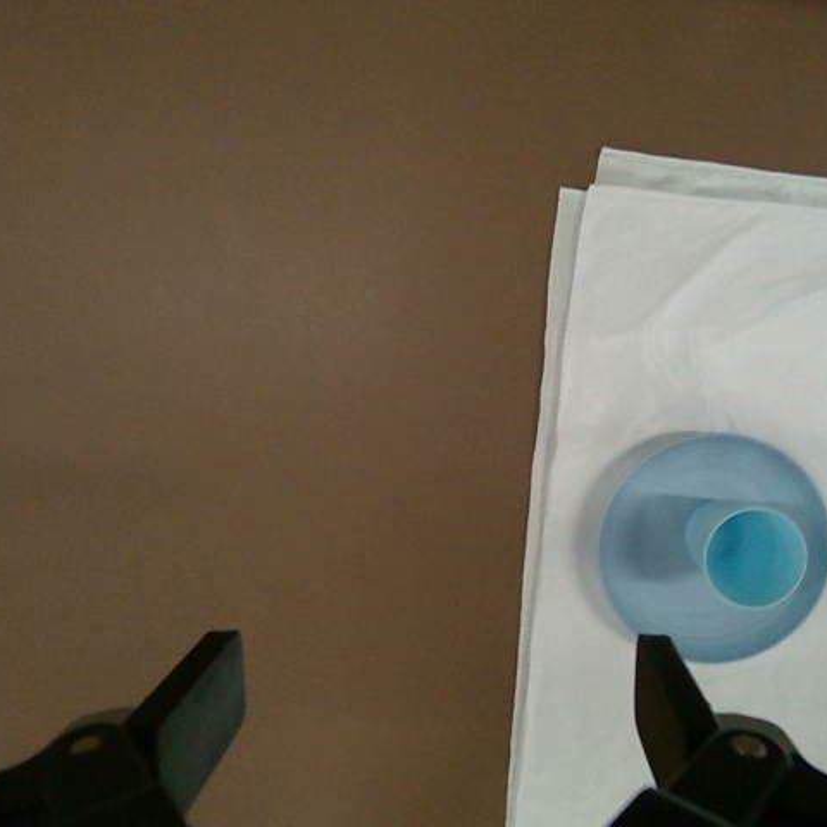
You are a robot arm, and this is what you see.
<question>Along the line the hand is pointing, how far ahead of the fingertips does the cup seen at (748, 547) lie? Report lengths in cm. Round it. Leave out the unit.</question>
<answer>37</answer>
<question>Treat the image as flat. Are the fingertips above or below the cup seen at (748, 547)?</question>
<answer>below</answer>
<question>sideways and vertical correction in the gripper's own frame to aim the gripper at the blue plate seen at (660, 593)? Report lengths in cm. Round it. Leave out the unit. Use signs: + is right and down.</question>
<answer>[16, 12]</answer>
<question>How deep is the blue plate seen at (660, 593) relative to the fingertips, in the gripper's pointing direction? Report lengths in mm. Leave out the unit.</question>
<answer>400</answer>
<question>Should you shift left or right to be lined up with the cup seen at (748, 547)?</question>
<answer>right</answer>
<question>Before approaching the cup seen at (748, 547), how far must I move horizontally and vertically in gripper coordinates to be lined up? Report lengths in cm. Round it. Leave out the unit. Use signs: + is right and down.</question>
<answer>[23, 7]</answer>
